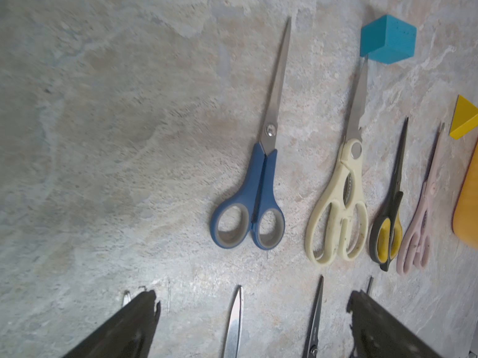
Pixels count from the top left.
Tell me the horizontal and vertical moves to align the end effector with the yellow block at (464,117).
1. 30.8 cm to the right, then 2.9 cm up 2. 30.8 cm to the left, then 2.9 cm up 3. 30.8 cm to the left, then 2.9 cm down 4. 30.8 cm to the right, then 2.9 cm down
1
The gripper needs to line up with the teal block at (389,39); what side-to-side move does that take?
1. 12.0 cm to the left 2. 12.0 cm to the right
2
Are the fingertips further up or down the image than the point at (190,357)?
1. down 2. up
2
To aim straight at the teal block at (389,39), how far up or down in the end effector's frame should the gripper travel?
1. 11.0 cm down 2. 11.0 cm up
2
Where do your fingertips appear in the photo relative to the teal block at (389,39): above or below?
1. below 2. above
1
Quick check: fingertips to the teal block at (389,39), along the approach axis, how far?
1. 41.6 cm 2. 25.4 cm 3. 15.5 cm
3
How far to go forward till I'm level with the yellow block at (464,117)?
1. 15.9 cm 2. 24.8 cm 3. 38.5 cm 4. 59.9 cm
2
